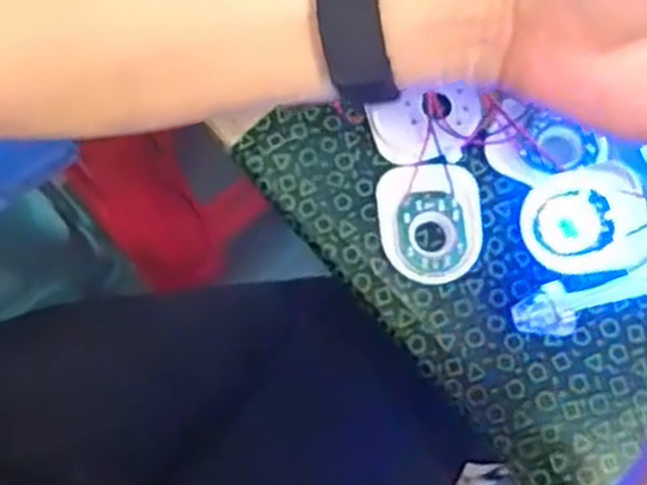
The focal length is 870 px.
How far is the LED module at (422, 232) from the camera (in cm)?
41.7
